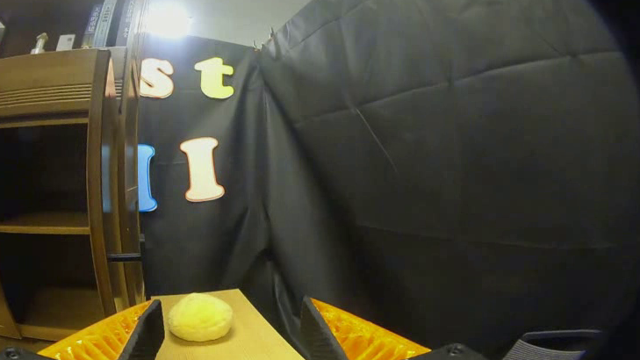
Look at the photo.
How far from the camera would you say the spot at pixel (33, 41) is (meters)? Format: JSON
Answer: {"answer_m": 0.430}
what is the distance from camera to the spot at pixel (213, 23) minus the distance to the cabinet located at (18, 99)
In meters, please. Format: JSON
Answer: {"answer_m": 1.069}
Estimate the distance between the camera and the spot at pixel (34, 171). In meters, please. Format: JSON
Answer: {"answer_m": 0.483}
Distance of the spot at pixel (262, 238) relative to the spot at pixel (33, 41) (meters)? Format: JSON
Answer: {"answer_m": 1.306}
How far is the spot at pixel (404, 311) from me, looking through this camera (meters)? Format: JSON
Answer: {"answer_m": 0.628}
